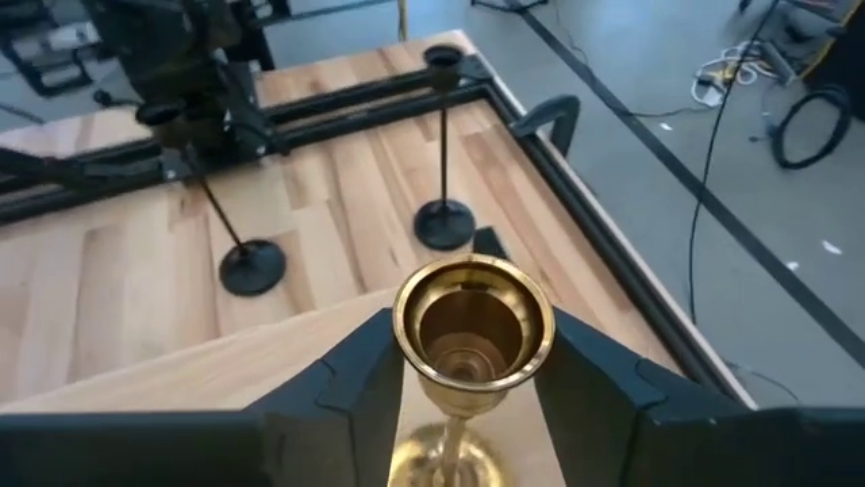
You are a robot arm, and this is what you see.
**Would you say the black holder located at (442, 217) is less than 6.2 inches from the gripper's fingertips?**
no

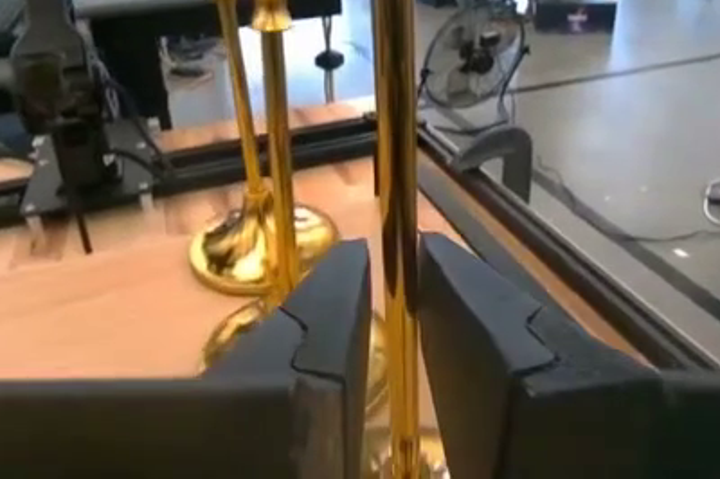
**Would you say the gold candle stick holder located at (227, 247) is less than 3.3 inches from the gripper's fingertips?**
no

